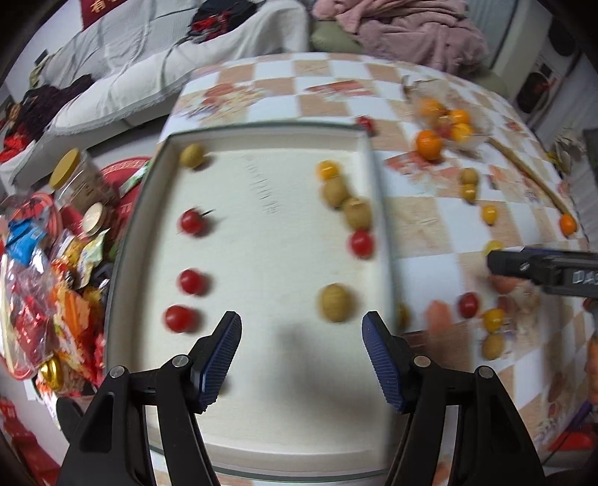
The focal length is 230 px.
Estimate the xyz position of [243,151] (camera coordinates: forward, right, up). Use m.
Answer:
(0.231, -0.060, 0.099)

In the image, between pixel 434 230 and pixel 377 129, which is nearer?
pixel 434 230

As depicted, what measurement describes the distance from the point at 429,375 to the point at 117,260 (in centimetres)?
21.7

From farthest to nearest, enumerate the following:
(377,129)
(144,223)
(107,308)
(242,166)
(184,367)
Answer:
(377,129) → (242,166) → (144,223) → (107,308) → (184,367)

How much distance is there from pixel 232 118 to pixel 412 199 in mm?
239

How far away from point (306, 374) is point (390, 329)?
6.6 centimetres

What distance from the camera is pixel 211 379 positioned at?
0.231 feet

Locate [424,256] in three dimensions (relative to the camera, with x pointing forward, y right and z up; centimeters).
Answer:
(18.4, 11.1, -1.1)

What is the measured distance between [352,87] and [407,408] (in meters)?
0.384

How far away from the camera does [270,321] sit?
0.526ft

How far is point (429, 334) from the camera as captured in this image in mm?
157

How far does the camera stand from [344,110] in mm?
266

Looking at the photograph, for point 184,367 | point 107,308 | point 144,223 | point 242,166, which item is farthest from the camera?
point 242,166

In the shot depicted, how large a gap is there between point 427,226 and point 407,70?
0.370 metres

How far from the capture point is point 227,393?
5.44 inches

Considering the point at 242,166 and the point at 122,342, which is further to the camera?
the point at 242,166

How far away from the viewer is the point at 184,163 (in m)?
0.207

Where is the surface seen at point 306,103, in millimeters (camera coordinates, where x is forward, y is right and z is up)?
(273, 9, 190)

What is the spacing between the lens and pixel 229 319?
0.338 feet

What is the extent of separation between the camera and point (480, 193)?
215mm

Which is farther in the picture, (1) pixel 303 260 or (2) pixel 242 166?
(2) pixel 242 166

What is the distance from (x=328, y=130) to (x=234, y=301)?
17.9 centimetres

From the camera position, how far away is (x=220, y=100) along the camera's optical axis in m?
0.285
